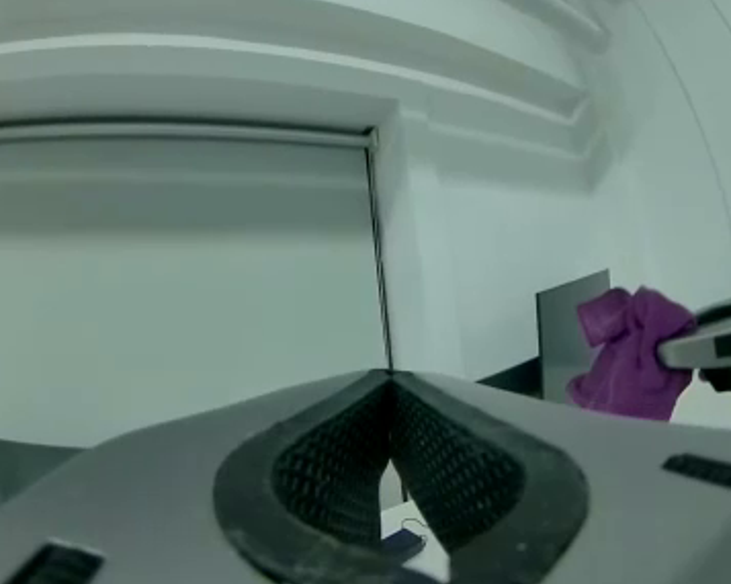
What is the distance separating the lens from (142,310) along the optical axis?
714 mm

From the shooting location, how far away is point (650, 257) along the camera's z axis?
999mm

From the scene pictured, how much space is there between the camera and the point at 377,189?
0.945 metres

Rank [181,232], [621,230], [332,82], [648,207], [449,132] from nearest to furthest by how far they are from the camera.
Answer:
[332,82] < [181,232] < [449,132] < [648,207] < [621,230]

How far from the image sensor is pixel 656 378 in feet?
0.688

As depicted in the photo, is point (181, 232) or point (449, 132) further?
point (449, 132)

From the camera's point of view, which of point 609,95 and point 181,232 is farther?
point 609,95

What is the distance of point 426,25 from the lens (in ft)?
2.227

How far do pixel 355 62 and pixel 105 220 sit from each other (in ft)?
2.689

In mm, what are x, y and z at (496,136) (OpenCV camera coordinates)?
(458, -529, 919)

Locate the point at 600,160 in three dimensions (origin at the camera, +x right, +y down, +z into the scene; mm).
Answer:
(1071, -548, 1081)

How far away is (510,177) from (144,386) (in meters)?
1.255

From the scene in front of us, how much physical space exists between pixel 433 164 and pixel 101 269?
0.938m

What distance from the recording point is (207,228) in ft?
2.533

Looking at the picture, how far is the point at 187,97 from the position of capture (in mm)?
635

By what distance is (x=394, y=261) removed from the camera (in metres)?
0.902

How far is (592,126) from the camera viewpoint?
1.068 m

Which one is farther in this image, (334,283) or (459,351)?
(334,283)

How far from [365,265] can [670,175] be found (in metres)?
1.284

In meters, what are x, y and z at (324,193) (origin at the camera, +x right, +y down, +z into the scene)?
(-0.127, -0.293, 0.892)

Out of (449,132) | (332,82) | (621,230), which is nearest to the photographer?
(332,82)

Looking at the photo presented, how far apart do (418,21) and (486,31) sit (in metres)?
0.310

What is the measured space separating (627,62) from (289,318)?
5.704ft
